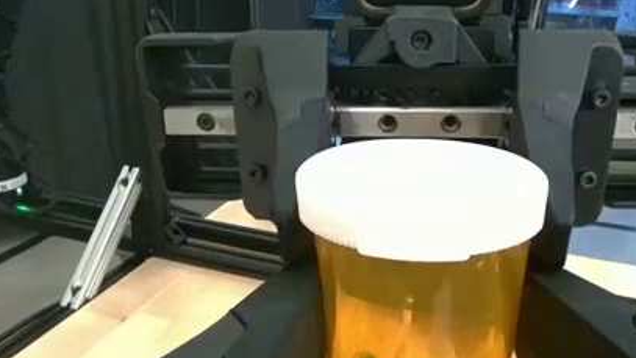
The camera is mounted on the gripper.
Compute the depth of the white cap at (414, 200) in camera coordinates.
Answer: 8.3 centimetres.
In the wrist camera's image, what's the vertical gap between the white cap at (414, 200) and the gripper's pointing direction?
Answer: Up by 2.3 centimetres.
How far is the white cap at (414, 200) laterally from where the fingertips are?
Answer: Left by 0.4 centimetres.
